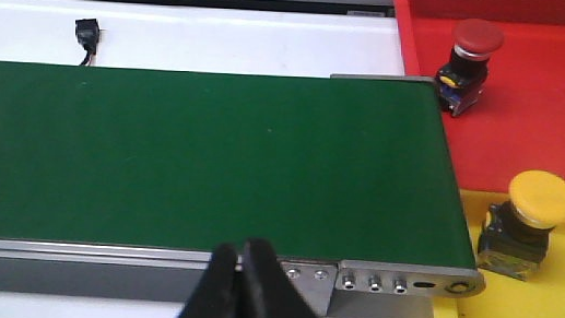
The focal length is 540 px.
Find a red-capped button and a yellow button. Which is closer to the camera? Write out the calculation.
Red-capped button: pixel (475, 35), depth: about 41.5 cm
Yellow button: pixel (543, 198), depth: about 31.8 cm
Depths: 31.8 < 41.5
Answer: yellow button
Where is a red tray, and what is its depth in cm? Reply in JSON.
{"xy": [529, 121], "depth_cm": 45.8}
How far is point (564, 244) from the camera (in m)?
0.38
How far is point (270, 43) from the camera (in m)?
0.53
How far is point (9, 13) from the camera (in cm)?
56.0
